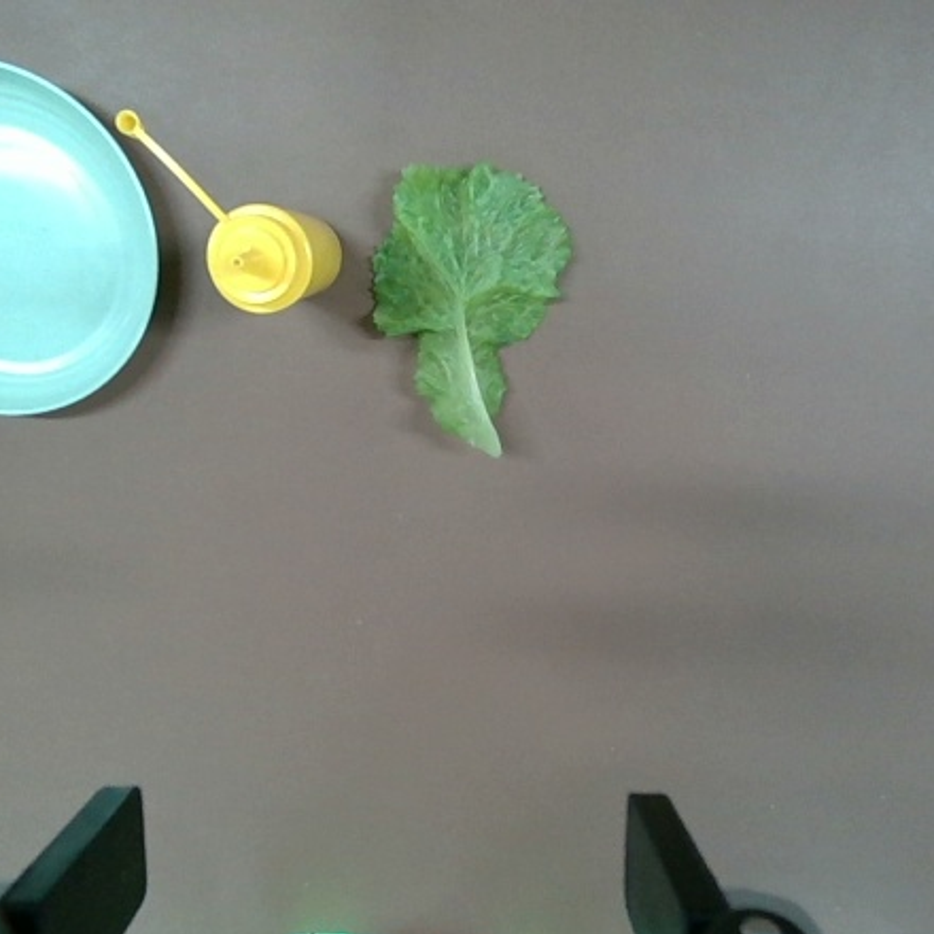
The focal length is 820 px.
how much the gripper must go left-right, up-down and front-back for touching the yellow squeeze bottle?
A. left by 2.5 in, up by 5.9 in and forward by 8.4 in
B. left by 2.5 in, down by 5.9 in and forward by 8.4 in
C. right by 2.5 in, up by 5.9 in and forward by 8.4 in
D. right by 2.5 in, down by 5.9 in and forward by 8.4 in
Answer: A
